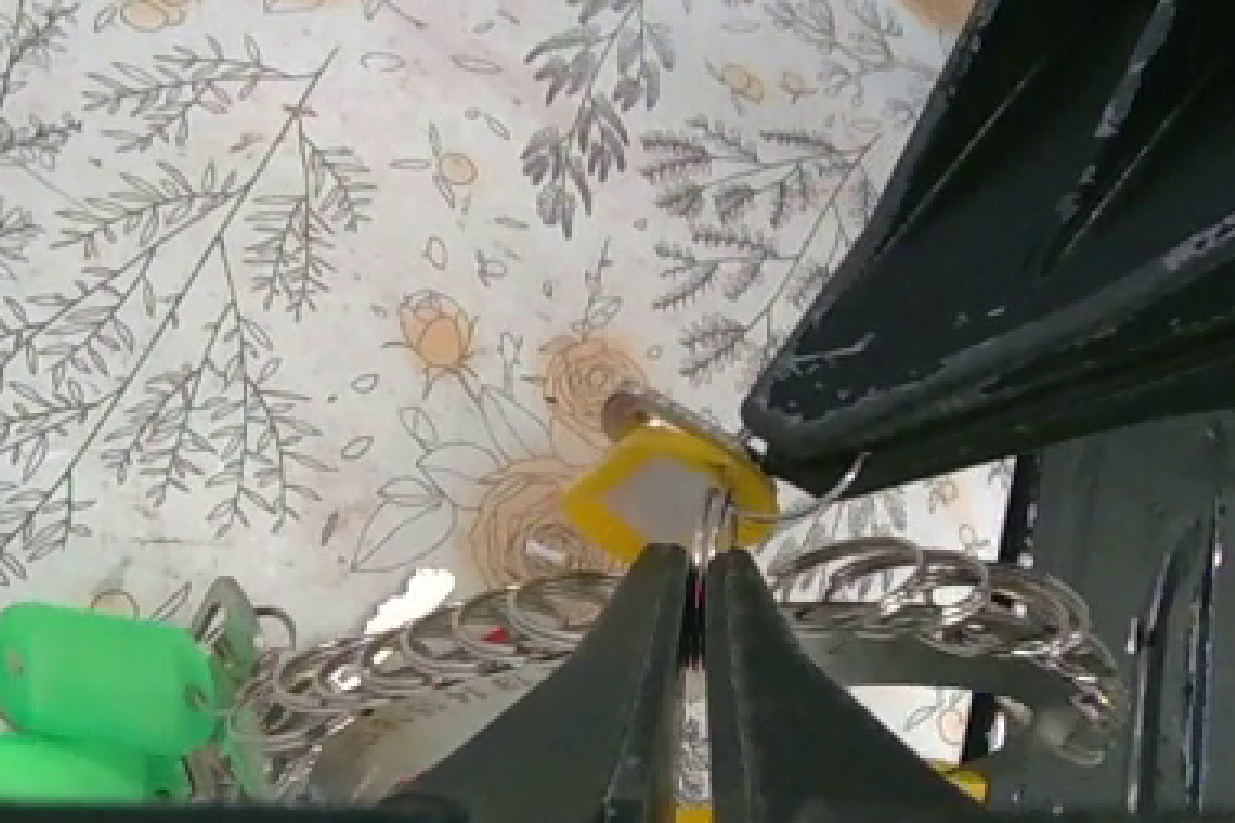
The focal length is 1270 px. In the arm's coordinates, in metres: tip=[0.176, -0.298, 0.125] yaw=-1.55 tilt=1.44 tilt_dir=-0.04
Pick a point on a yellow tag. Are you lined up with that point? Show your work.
Yellow tag: pixel (641, 499)
Where the gripper would land if it went straight down: (424, 795)
Error right in the picture ~ -0.003 m
Error up in the picture ~ 0.012 m
Picture right, in the arm's axes = (cos(yaw), sin(yaw)) = (cos(-1.55), sin(-1.55)) = (0.021, -1.000)
Picture up, in the arm's axes = (-sin(yaw), cos(yaw)) = (1.000, 0.021)
Move = error right * picture right + error up * picture up = -0.003 * (0.021, -1.000) + 0.012 * (1.000, 0.021) = (0.012, 0.003) m
Goal = tip + move = (0.176, -0.298) + (0.012, 0.003) = (0.188, -0.295) m
Length of the move = sqrt(0.012**2 + 0.003**2) = 0.012 m
Lined up (within 0.02 m)? 0.012 < 0.02, so yes
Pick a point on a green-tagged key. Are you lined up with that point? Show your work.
Green-tagged key: pixel (66, 671)
Where the gripper would land if it went straight down: (424, 795)
Error right in the picture ~ -0.065 m
Error up in the picture ~ 0.010 m
Picture right, in the arm's axes = (cos(yaw), sin(yaw)) = (cos(-1.55), sin(-1.55)) = (0.021, -1.000)
Picture up, in the arm's axes = (-sin(yaw), cos(yaw)) = (1.000, 0.021)
Move = error right * picture right + error up * picture up = -0.065 * (0.021, -1.000) + 0.010 * (1.000, 0.021) = (0.009, 0.065) m
Goal = tip + move = (0.176, -0.298) + (0.009, 0.065) = (0.185, -0.233) m
Length of the move = sqrt(0.009**2 + 0.065**2) = 0.066 m
Lined up (within 0.02 m)? 0.066 >= 0.02, so no
